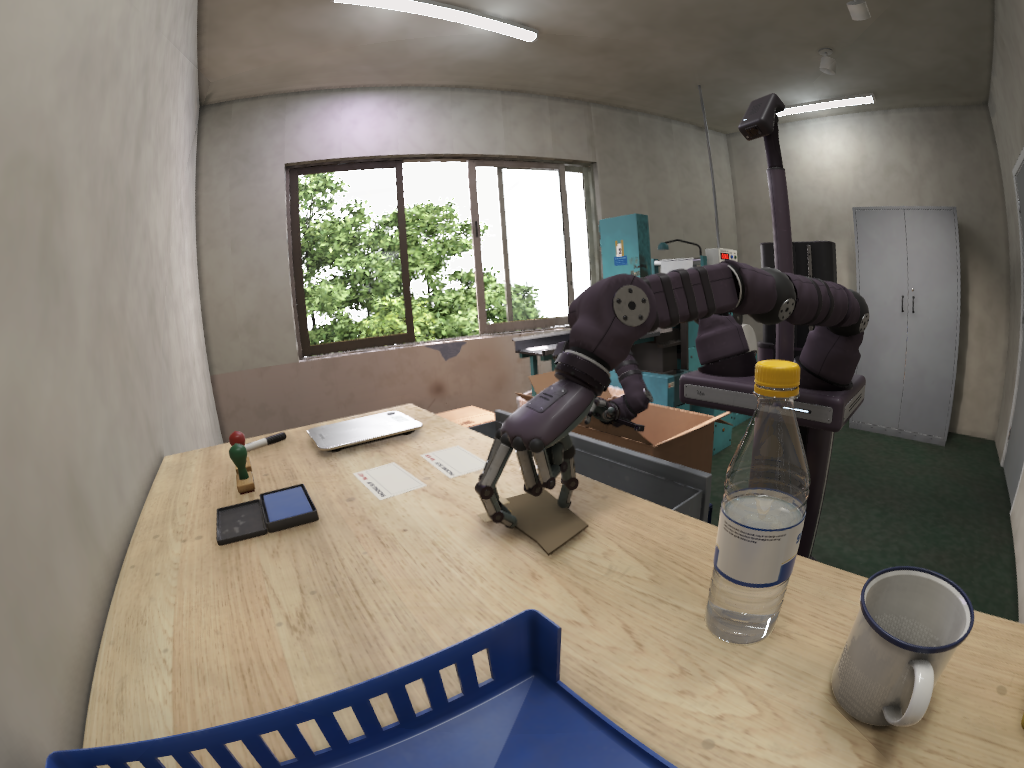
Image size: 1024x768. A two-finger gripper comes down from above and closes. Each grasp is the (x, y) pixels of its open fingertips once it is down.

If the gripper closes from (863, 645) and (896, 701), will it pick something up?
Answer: No

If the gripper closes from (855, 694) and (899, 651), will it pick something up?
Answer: Yes

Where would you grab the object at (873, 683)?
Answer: [[835, 632], [939, 690]]

